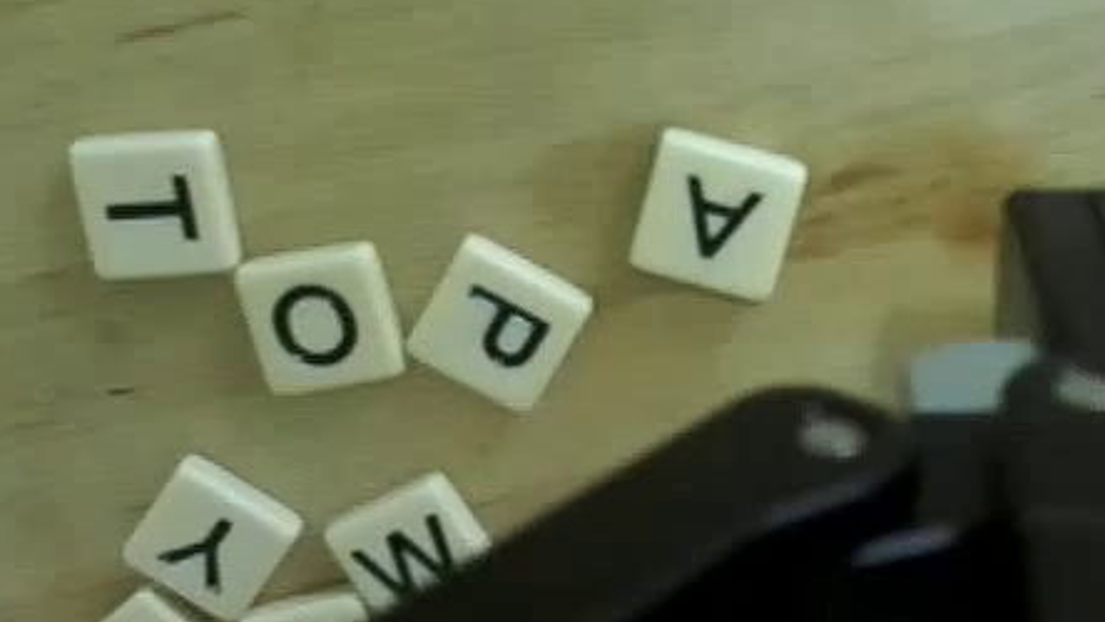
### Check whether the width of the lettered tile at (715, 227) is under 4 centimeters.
Yep.

